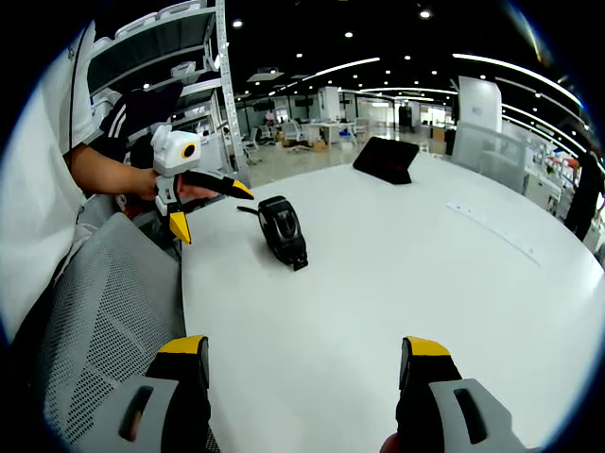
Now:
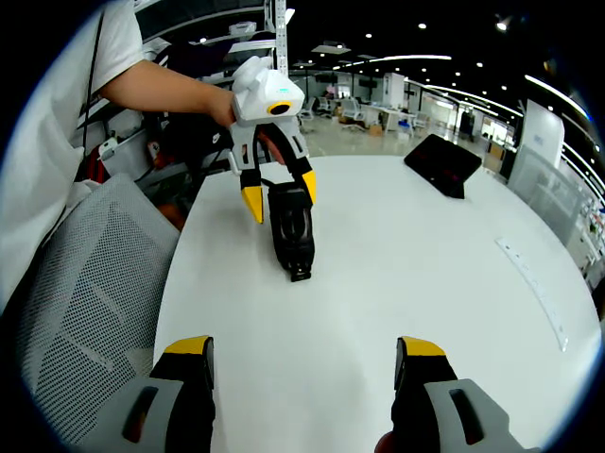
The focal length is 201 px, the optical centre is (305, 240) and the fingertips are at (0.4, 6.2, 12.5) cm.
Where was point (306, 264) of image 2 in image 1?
[302, 254]
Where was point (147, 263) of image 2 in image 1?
[158, 293]
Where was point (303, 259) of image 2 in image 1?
[299, 251]
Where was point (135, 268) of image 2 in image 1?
[147, 300]
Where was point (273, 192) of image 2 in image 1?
[263, 207]
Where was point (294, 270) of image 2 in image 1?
[294, 261]
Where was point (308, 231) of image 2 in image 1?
[298, 229]
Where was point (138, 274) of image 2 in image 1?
[151, 304]
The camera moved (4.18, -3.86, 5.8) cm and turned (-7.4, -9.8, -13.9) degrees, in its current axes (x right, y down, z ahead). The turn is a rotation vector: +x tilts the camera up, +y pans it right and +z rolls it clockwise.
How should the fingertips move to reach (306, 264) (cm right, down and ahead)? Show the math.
In image 1: (302, 254)
Lens distortion: small
Without the rotation = (302, 254) rotated by (7.4, 9.8, 13.9) degrees = (336, 231)
Parallax in y = 231 - 264 = -33 px
Pixels from centre = 231 - 240 = -9 px
Depth = (focal length * move down - pixels from centre * move ahead) / parallax = (201 * (-3.86) - (-9) * 5.8) / (-33) = (-775.86 - (-52.2)) / (-33) = -723.66 / (-33) = 21.9 cm
Right of the camera = (x - centre x) * depth / focal length = (306 - 305) * 21.9 / 201 = 0.1 cm
Down from the camera = (y - centre y) * depth / focal length = (264 - 240) * 21.9 / 201 = 2.6 cm
From the fingertips = (right, down, depth) - fingertips = (0.1, 2.6, 21.9) - (0.4, 6.2, 12.5) = (-0.3, -3.6, 9.4) cm
Between the fingers? no
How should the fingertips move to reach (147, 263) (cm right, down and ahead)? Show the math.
In image 1: (158, 293)
Lens distortion: too large to triangulate
Depth by eye ~ 22.7 cm
Right of the camera ~ -23.1 cm
Down from the camera ~ 3.4 cm
From the fingertips = (right, down, depth) - fingertips = (-23.1, 3.4, 22.7) - (0.4, 6.2, 12.5) = (-23.5, -2.8, 10.2) cm
Between the fingers? no
